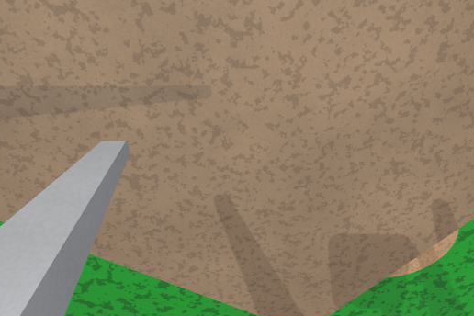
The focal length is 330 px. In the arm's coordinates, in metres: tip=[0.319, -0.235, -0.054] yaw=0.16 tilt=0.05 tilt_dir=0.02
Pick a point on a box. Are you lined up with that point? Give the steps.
Box: at (242, 66)
Where the gripper would land: (279, 82)
Offset right in the image ≈ -0.014 m
Offset up in the image ≈ 0.006 m
Image right, in the arm's axes = (cos(yaw), sin(yaw)) = (cos(0.16), sin(0.16)) = (0.987, 0.159)
Image up, in the arm's axes = (-sin(yaw), cos(yaw)) = (-0.159, 0.987)
Move = offset right * image right + offset up * image up = -0.014 * (0.987, 0.159) + 0.006 * (-0.159, 0.987) = (-0.015, 0.004) m
Goal = tip + move = (0.319, -0.235) + (-0.015, 0.004) = (0.304, -0.231) m
Distance to move = sqrt((-0.015)^2 + 0.004^2) = 0.016 m
Lined up (within 0.02 m)? 0.016 < 0.02, so yes
